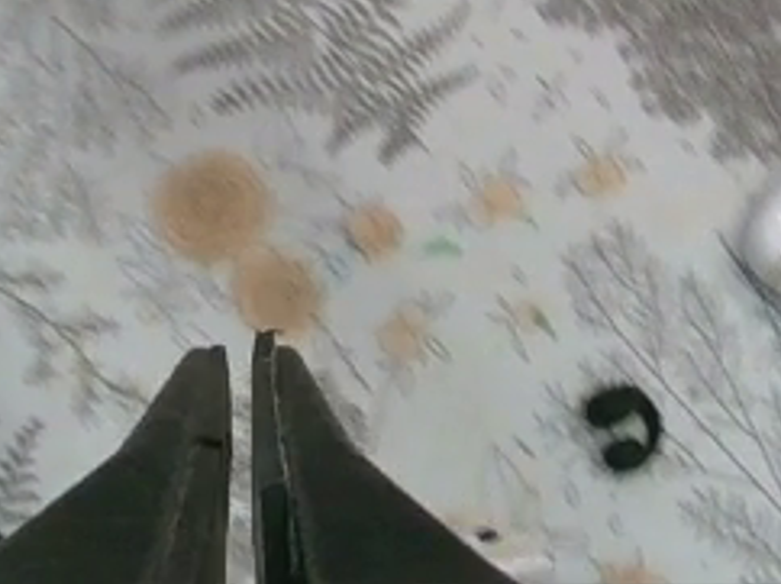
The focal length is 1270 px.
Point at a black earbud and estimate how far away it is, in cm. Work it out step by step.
Location: (614, 408)
Edge pixels: (611, 389), (642, 464)
Size in the image = √((642 − 611)² + (464 − 389)²) = 81 px
True size ≈ 2.4 cm
Depth = focal length × true size / size in the image = 1270 × 2.4 / 81 = 37.6 cm
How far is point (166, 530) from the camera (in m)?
0.09
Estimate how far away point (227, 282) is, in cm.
42.5
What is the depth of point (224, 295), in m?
0.42
